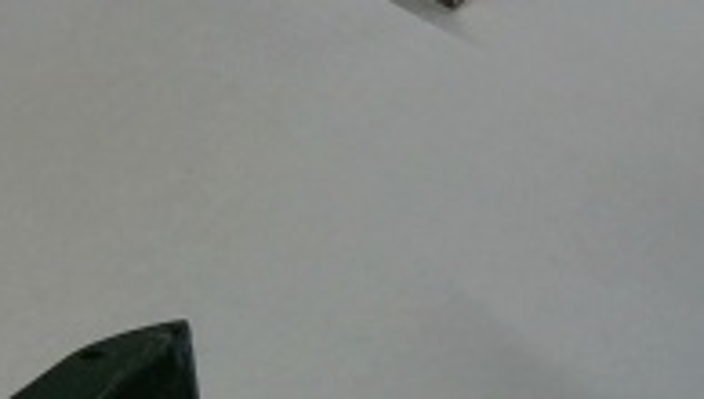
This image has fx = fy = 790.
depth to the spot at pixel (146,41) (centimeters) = 25
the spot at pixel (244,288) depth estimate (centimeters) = 18
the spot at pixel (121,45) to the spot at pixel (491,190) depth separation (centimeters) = 7
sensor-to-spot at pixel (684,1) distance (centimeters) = 20
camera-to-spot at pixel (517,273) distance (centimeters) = 17
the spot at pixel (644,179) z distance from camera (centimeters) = 17
